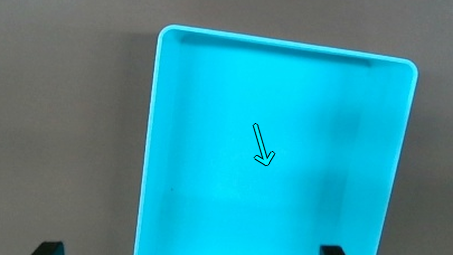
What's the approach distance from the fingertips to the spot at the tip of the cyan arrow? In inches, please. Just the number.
13.1

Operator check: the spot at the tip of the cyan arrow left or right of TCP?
right

